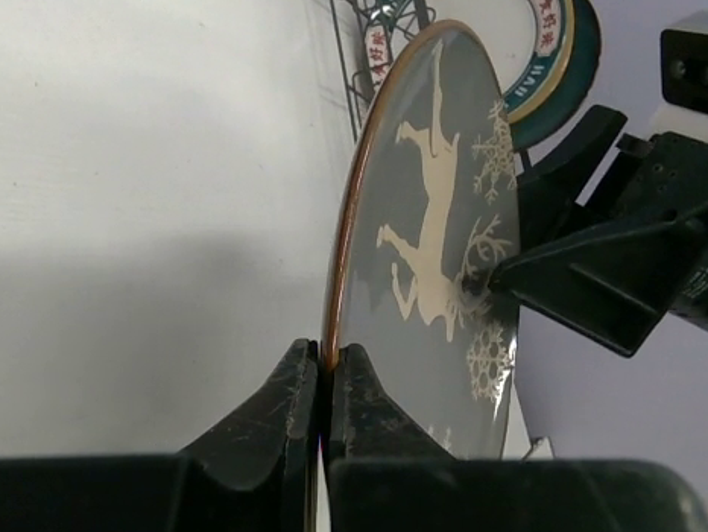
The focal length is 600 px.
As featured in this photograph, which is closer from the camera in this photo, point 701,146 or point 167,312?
point 701,146

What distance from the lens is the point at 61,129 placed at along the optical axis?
0.298 meters

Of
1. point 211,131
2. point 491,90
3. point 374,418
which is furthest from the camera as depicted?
point 211,131

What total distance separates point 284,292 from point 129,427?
157mm

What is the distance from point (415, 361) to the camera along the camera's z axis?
20.2 centimetres

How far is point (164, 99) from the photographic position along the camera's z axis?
0.366m

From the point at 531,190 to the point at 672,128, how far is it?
0.080 meters

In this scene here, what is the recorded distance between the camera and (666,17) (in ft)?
2.403

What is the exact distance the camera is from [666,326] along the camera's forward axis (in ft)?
2.454

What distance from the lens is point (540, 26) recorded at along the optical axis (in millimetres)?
561

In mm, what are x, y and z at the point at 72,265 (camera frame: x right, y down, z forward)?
(-135, 0, 283)

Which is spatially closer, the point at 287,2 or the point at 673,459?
the point at 287,2

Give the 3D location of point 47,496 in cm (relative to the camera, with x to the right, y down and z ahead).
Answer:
(-1.7, 1.3, 3.3)

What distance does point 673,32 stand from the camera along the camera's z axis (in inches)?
11.32

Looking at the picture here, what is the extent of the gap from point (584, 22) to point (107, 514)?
2.197 ft

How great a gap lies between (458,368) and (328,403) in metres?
0.138

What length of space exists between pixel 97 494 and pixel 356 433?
0.056 meters

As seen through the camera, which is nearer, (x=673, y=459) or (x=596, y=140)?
(x=596, y=140)

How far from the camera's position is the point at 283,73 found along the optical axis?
493mm

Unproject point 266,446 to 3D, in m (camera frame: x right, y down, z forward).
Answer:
(-0.012, 0.025, 0.081)

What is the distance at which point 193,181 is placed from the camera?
36.9 centimetres

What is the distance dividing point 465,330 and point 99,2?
27.9cm

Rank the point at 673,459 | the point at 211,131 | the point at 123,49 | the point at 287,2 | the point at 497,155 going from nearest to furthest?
the point at 497,155 < the point at 123,49 < the point at 211,131 < the point at 287,2 < the point at 673,459
